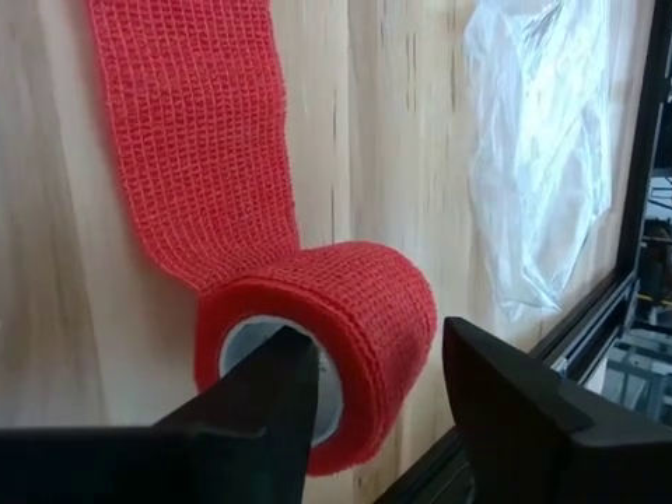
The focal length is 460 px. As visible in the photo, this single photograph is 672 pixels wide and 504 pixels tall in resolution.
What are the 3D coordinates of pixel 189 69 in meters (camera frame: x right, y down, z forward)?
(-0.034, -0.042, 0.105)

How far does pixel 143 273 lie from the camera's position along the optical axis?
0.109 metres

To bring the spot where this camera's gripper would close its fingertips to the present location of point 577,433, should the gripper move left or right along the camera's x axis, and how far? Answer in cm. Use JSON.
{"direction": "right", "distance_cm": 1.8}

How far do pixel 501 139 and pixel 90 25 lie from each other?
0.199 metres

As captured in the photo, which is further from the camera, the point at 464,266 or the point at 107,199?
the point at 464,266

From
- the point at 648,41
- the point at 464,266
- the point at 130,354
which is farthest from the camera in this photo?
the point at 648,41

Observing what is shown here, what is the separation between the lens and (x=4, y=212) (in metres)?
0.087

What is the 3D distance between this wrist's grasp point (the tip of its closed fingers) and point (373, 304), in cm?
2.0

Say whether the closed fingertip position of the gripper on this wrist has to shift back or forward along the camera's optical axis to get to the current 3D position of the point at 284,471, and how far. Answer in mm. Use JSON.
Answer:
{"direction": "back", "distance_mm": 42}

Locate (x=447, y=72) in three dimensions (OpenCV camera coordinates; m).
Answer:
(0.048, -0.077, 0.192)

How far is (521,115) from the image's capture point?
0.250m

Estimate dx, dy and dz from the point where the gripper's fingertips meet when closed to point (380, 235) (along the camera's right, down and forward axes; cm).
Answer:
(0.5, -2.6, 6.8)

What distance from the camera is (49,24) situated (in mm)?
87

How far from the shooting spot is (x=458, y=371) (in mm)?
92

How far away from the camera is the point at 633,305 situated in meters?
0.554

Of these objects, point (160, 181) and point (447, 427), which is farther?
point (447, 427)

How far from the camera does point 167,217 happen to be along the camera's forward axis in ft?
0.351

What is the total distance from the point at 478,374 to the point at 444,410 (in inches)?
7.03

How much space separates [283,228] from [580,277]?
381mm

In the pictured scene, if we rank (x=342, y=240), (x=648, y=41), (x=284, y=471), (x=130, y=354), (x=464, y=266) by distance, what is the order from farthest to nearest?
(x=648, y=41) > (x=464, y=266) > (x=342, y=240) > (x=130, y=354) > (x=284, y=471)

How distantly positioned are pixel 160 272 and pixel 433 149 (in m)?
0.129

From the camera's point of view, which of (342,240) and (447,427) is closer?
(342,240)

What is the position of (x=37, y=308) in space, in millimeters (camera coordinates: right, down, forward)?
(-62, 12, 94)

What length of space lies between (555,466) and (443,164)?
0.521 ft

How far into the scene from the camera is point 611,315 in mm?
498

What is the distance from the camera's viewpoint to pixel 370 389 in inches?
3.38
